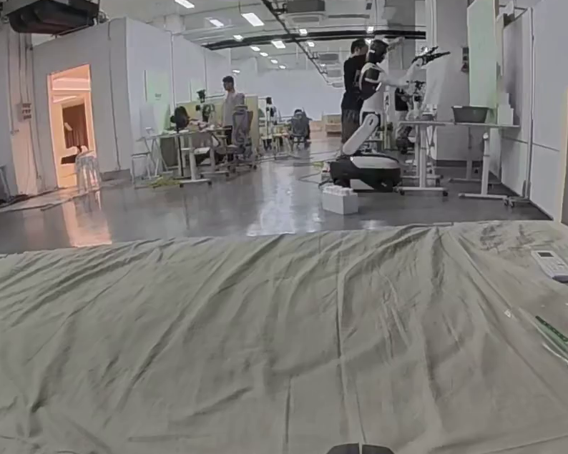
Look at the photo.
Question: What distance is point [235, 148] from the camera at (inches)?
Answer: 252.0in

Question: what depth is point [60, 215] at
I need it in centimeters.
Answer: 494.6cm

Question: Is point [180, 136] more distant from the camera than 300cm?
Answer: yes

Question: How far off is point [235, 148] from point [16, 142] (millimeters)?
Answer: 4173mm

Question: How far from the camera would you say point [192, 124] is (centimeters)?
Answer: 647.6cm

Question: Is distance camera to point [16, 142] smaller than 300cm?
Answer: no

